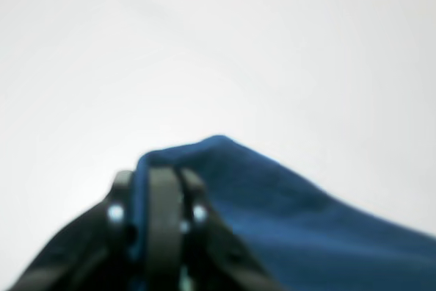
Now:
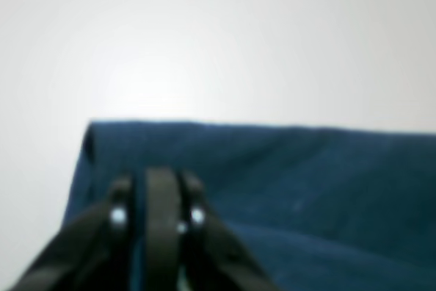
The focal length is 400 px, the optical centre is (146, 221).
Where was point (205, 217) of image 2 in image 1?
on the gripper
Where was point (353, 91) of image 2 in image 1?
out of view
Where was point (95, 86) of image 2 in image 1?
out of view
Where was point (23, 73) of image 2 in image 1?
out of view
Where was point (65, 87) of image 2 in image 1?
out of view
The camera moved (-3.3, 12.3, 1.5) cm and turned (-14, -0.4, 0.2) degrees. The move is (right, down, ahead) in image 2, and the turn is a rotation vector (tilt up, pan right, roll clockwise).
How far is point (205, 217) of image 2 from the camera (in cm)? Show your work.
Same point in image 1: it moves with the camera, so can't triangulate
Depth by eye ≈ 10.2 cm
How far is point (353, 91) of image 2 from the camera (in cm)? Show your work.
Same point in image 1: out of view, so can't triangulate
Depth by eye ≈ 14.8 cm
